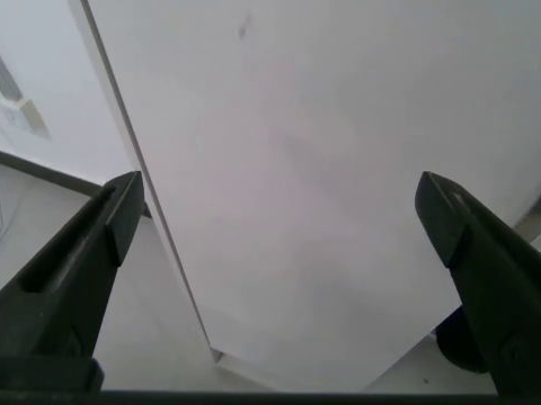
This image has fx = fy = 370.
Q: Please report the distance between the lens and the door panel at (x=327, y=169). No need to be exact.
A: 0.24 meters
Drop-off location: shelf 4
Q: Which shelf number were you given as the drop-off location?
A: The drop-off location is shelf 4.
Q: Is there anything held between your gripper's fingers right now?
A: No, I don't see anything held between my fingers.
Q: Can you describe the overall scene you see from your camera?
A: A large, plain white panel fills most of the view and appears tilted, with a faint dark smudge near its top. To the left are a white wall with a dark strip along its base and a pale floor. Part of a dark, rounded object shows at the lower right, near one of my black fingers.
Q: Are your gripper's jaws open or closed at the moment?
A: My gripper is open, with its two fingers spread wide apart.
